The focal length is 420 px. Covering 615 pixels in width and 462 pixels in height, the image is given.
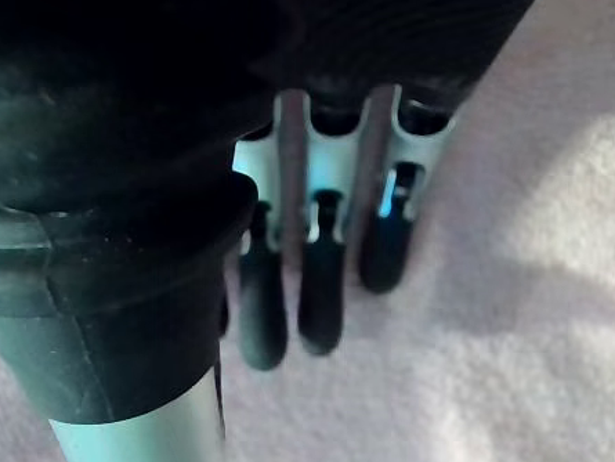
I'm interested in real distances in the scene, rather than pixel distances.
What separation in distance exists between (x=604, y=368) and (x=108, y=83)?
7.44 inches

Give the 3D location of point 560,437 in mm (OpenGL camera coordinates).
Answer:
(98, -80, -160)

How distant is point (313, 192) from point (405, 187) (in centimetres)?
3.2

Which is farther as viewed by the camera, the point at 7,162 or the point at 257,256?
the point at 257,256

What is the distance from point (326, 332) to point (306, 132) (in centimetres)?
7.3

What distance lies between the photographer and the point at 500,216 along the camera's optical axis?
0.156 m

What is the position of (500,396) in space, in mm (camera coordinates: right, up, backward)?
(74, -64, -160)

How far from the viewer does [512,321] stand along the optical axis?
0.519 ft

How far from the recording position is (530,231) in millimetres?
157

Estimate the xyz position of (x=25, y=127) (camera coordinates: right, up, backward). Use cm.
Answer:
(-2.8, 1.0, -4.1)

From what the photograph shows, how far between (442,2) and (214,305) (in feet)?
0.210

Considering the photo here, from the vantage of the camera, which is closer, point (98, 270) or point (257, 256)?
point (98, 270)

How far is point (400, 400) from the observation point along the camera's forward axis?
0.159 m

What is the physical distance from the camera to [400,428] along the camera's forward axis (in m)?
0.160

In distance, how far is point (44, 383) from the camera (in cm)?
5.8

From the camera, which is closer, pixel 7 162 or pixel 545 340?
pixel 7 162

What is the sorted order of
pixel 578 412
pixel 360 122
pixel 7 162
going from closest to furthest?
pixel 7 162
pixel 360 122
pixel 578 412

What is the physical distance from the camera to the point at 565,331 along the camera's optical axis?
159mm

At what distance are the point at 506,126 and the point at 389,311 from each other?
0.258 feet

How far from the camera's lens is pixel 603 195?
156 millimetres

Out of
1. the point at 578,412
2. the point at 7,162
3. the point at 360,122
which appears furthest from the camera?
the point at 578,412

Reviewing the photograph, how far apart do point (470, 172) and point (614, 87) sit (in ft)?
0.187

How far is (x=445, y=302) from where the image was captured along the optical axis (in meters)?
0.158
